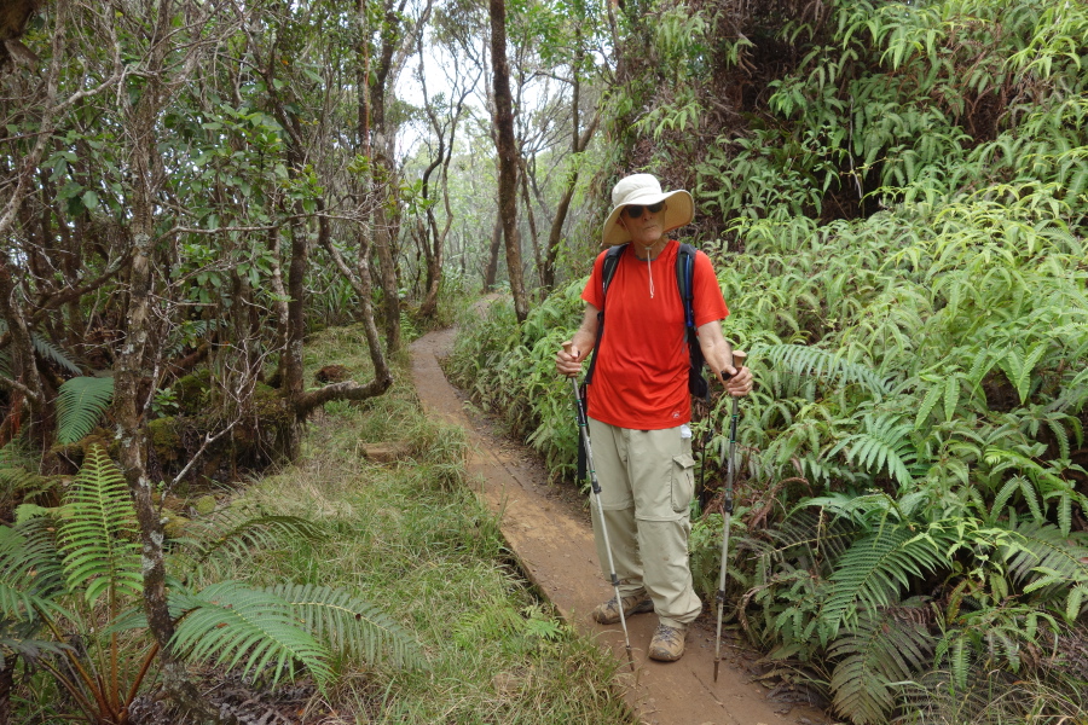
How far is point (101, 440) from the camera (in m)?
5.445
